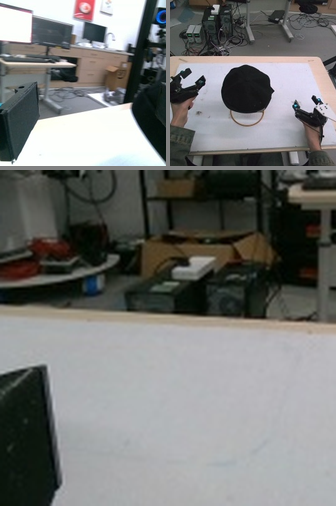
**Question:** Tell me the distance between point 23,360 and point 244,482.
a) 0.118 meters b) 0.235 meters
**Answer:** b) 0.235 meters

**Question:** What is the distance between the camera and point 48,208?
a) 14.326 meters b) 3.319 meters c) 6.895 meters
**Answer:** b) 3.319 meters

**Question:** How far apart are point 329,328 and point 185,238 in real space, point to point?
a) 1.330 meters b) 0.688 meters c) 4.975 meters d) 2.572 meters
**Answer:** d) 2.572 meters

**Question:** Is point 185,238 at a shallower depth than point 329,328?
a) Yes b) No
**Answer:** b) No

